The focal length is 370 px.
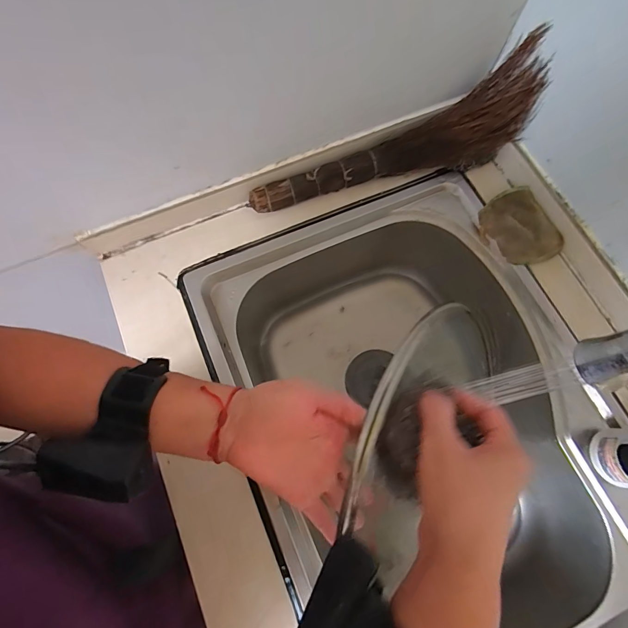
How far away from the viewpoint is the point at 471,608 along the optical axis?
7.05 inches

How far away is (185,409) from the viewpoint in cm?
26.7

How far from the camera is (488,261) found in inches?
20.34

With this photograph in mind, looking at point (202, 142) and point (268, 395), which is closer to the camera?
point (268, 395)

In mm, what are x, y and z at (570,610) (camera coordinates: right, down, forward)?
(280, 322, 400)

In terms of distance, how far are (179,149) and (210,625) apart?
49.5cm

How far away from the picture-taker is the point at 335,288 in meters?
0.652

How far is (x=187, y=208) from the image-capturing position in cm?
48.6

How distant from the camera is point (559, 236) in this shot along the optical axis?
489 millimetres

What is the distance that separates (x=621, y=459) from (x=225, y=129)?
1.798ft

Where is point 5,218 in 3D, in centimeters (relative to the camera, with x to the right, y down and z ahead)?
(-33.6, -10.3, 40.0)

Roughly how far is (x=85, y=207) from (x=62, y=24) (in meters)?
0.198

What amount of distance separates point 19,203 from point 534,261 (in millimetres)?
628

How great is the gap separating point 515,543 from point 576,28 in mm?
653

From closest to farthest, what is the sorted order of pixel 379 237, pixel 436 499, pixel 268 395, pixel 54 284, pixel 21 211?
pixel 436 499 → pixel 268 395 → pixel 21 211 → pixel 54 284 → pixel 379 237

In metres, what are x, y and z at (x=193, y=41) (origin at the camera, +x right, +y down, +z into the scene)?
(-0.106, -0.239, 0.322)

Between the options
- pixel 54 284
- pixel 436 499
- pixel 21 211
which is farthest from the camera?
pixel 54 284

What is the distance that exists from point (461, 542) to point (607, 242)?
0.443 metres

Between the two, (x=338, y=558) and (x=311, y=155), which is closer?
(x=338, y=558)

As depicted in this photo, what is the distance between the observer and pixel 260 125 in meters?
0.437

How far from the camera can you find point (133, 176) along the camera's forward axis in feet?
1.386

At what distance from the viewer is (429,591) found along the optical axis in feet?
0.629

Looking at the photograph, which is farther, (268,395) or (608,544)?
(608,544)
